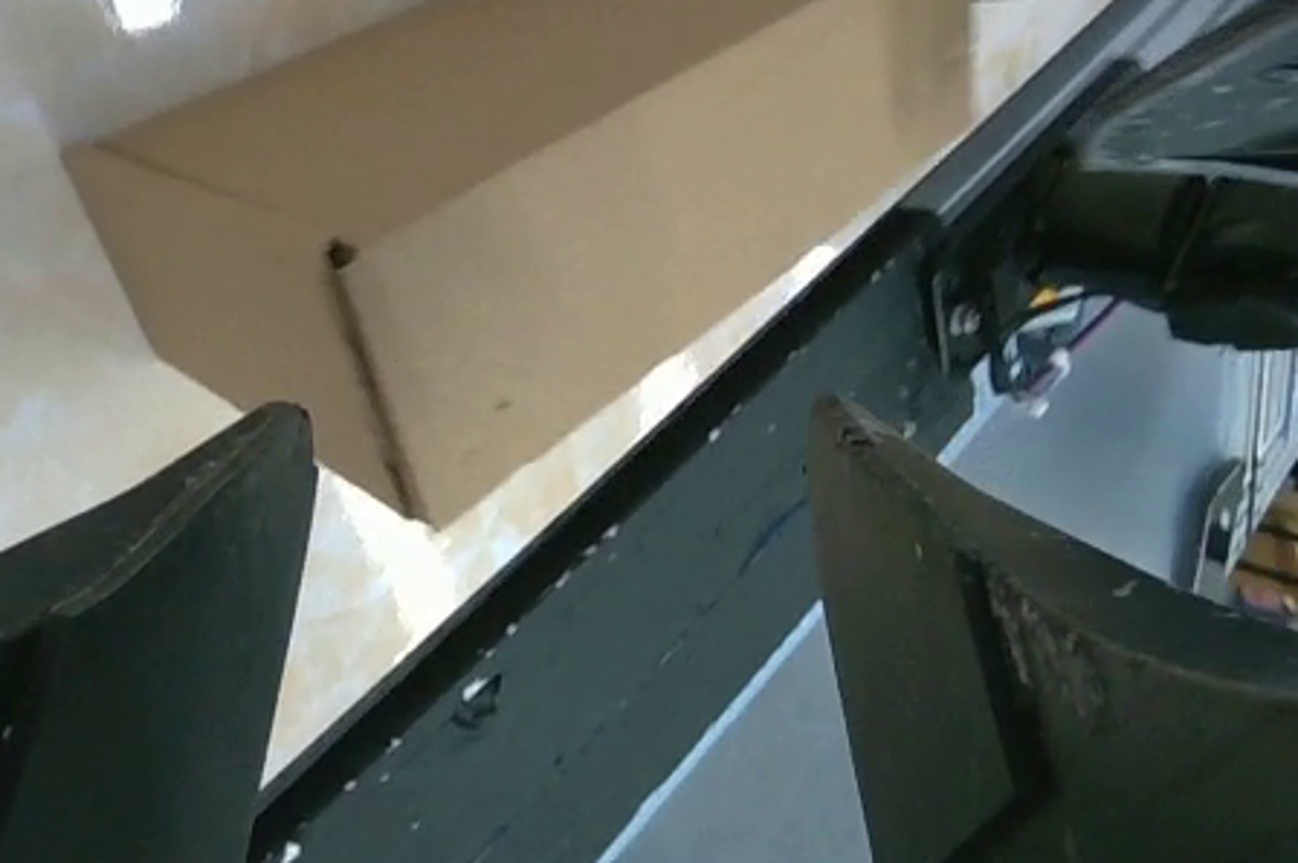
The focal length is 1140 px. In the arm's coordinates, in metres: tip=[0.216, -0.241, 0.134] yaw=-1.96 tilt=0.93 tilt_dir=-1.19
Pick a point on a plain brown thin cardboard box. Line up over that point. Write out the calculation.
Plain brown thin cardboard box: at (438, 236)
Going straight down, the gripper lands at: (399, 362)
Gap right in the image ≈ 0.009 m
Gap up in the image ≈ 0.019 m
Image right, in the arm's axes = (cos(yaw), sin(yaw)) = (cos(-1.96), sin(-1.96)) = (-0.379, -0.925)
Image up, in the arm's axes = (-sin(yaw), cos(yaw)) = (0.925, -0.379)
Move = gap right × image right + gap up × image up = 0.009 × (-0.379, -0.925) + 0.019 × (0.925, -0.379) = (0.014, -0.016) m
Goal = tip + move = (0.216, -0.241) + (0.014, -0.016) = (0.230, -0.257) m
Length of the move = √(0.014² + (-0.016)²) = 0.021 m
Lined up already (within 0.02 m)? 0.021 ≥ 0.02, so no
